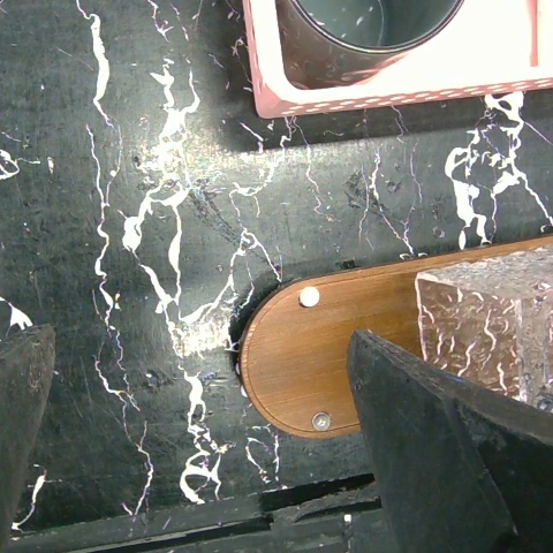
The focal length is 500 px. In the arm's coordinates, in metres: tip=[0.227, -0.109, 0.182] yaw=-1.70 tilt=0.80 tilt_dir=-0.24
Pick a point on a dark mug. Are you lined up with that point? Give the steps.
Dark mug: pixel (342, 45)
Going straight down, the gripper lands at: (170, 286)
Offset right in the picture ≈ 0.072 m
Offset up in the picture ≈ 0.116 m
Picture right, in the arm's axes = (cos(yaw), sin(yaw)) = (cos(-1.70), sin(-1.70)) = (-0.129, -0.992)
Picture up, in the arm's axes = (-sin(yaw), cos(yaw)) = (0.992, -0.129)
Move = offset right × picture right + offset up × picture up = 0.072 × (-0.129, -0.992) + 0.116 × (0.992, -0.129) = (0.106, -0.086) m
Target = tip + move = (0.227, -0.109) + (0.106, -0.086) = (0.333, -0.195) m
Distance to move = √(0.106² + (-0.086)²) = 0.136 m
Lined up (within 0.02 m)? 0.136 ≥ 0.02, so no
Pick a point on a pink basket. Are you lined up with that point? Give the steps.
Pink basket: pixel (482, 57)
Going straight down, the gripper lands at: (170, 286)
Offset right in the picture ≈ 0.199 m
Offset up in the picture ≈ 0.148 m
Picture right, in the arm's axes = (cos(yaw), sin(yaw)) = (cos(-1.70), sin(-1.70)) = (-0.129, -0.992)
Picture up, in the arm's axes = (-sin(yaw), cos(yaw)) = (0.992, -0.129)
Move = offset right × picture right + offset up × picture up = 0.199 × (-0.129, -0.992) + 0.148 × (0.992, -0.129) = (0.121, -0.216) m
Target = tip + move = (0.227, -0.109) + (0.121, -0.216) = (0.348, -0.325) m
Distance to move = √(0.121² + (-0.216)²) = 0.248 m
Lined up (within 0.02 m)? 0.248 ≥ 0.02, so no
